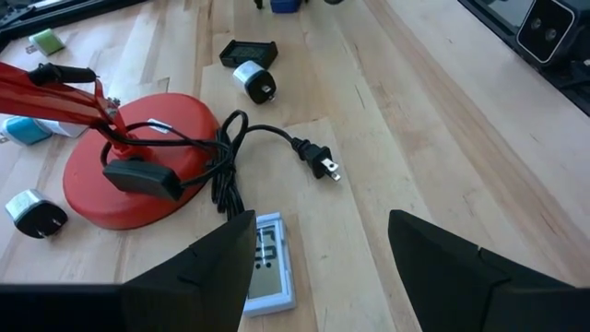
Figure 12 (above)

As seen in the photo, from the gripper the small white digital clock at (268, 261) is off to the left.
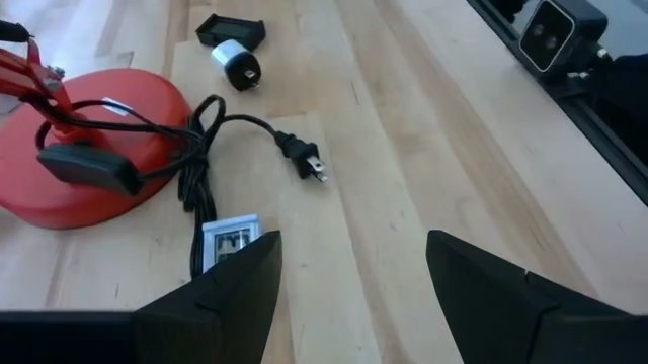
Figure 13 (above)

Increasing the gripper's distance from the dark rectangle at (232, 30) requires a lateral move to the right.
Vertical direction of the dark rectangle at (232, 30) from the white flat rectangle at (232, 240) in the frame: up
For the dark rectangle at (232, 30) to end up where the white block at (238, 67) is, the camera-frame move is 21mm right, 58mm down and 54mm back.
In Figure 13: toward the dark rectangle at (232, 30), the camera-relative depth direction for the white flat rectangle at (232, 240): farther
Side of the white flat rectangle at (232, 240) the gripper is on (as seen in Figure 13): right
